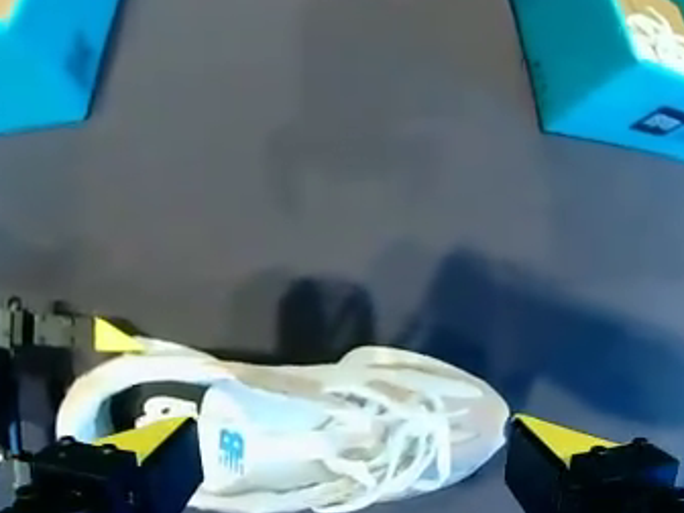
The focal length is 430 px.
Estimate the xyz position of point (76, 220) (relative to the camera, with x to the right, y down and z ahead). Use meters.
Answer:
(-0.213, -0.029, 0.295)

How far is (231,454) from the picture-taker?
198mm

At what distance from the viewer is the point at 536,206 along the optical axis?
0.350 meters

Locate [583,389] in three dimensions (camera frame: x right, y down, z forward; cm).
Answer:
(21.9, 12.1, 33.3)

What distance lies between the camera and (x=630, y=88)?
263 mm

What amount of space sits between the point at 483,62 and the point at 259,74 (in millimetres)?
208

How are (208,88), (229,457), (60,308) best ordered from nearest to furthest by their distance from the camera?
(229,457)
(60,308)
(208,88)

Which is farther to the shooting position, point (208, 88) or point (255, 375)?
point (208, 88)

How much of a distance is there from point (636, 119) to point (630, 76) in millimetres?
85

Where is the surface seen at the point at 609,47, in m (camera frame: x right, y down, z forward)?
(0.199, -0.159, 0.248)

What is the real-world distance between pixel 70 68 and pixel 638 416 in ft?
1.972

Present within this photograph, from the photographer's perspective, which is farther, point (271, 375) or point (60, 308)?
point (60, 308)

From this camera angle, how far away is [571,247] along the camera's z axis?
0.349 metres

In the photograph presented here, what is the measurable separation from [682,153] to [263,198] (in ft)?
1.512

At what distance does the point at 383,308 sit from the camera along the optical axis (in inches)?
12.55

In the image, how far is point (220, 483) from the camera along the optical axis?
0.198 m

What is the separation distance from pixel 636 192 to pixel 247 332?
0.403m

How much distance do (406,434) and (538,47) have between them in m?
0.360

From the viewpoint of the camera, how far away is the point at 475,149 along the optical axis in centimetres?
34.8

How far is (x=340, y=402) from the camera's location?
0.216 m

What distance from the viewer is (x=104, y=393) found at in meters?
0.200

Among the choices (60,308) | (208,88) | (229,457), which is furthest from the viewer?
(208,88)

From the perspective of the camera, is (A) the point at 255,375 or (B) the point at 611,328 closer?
(A) the point at 255,375
